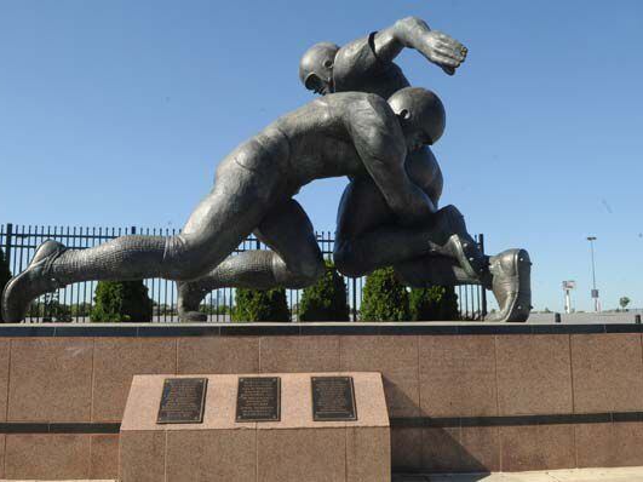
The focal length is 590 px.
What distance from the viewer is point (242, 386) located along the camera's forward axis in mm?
4069

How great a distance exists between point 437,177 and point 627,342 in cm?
208

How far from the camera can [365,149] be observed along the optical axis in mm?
4800

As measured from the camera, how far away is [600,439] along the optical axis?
4.44 metres

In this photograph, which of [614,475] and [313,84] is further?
[313,84]

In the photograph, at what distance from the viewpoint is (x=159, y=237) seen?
4.59 meters

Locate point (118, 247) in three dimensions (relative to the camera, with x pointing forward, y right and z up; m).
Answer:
(4.50, -1.56, -0.05)

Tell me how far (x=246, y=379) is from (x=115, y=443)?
3.32 ft

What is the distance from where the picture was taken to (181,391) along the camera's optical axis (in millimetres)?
4003

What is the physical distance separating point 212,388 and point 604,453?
2.94 metres

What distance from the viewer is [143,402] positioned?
3.93 metres

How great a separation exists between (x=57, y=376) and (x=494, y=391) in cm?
316

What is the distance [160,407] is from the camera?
390cm

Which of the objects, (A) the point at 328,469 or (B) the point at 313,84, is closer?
(A) the point at 328,469

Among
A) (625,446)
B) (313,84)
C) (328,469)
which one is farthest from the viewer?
(313,84)

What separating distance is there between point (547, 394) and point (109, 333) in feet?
10.7

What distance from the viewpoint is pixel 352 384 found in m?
4.12

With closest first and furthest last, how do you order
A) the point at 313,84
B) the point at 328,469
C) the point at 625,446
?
the point at 328,469 → the point at 625,446 → the point at 313,84

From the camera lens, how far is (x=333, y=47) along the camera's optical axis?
18.1 ft

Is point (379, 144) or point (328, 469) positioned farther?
point (379, 144)

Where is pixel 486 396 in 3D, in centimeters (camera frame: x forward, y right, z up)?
(438, 121, -115)

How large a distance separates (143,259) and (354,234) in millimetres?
1857

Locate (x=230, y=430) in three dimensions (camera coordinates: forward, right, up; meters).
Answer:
(3.76, -0.58, -1.21)
